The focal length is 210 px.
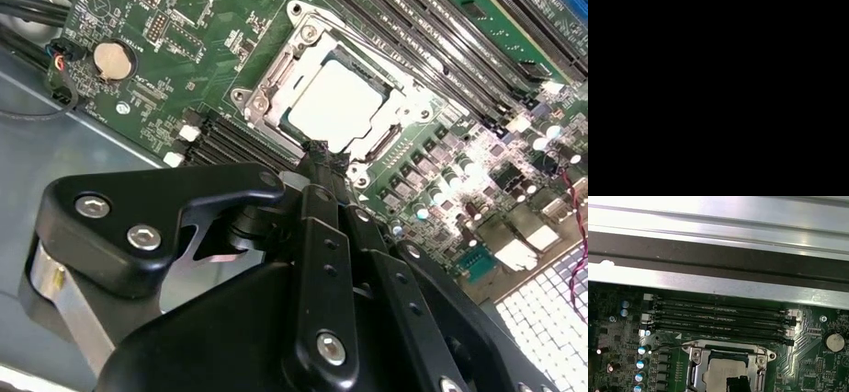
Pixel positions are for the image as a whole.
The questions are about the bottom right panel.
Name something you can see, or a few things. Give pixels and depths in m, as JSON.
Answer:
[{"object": "cpu", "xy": [722, 372], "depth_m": 0.217}, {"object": "thin metal lever", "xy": [670, 347], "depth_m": 0.225}]

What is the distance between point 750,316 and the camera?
8.86 inches

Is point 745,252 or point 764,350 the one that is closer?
point 745,252

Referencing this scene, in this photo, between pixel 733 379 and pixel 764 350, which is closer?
pixel 733 379

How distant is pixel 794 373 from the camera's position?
0.734 ft

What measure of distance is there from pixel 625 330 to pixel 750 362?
138mm

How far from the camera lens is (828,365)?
22.4 cm

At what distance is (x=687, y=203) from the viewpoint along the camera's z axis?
258 mm

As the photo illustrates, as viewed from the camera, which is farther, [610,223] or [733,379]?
[610,223]

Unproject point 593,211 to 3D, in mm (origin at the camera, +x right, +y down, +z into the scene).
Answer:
(-151, -99, 261)

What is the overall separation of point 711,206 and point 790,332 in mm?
172

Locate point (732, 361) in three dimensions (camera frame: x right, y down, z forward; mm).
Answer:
(15, 71, 217)

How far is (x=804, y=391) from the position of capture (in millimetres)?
223

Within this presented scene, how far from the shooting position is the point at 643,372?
225 mm

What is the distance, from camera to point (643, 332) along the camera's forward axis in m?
0.225

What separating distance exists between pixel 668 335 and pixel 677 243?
0.166 m

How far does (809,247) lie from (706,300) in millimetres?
142

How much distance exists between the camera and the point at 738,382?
5.59 inches
